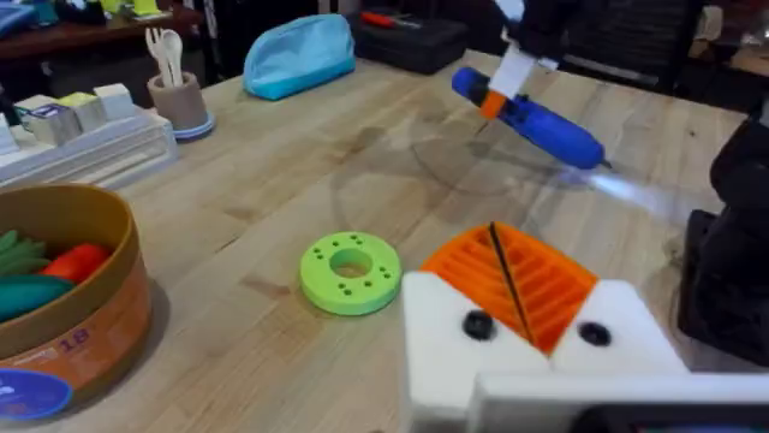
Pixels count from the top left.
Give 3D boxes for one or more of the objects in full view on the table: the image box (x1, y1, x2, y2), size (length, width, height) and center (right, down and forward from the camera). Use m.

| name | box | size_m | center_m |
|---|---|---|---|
| green ring | [300, 232, 401, 315] | [0.083, 0.081, 0.019] | [-0.030, 0.051, 0.383] |

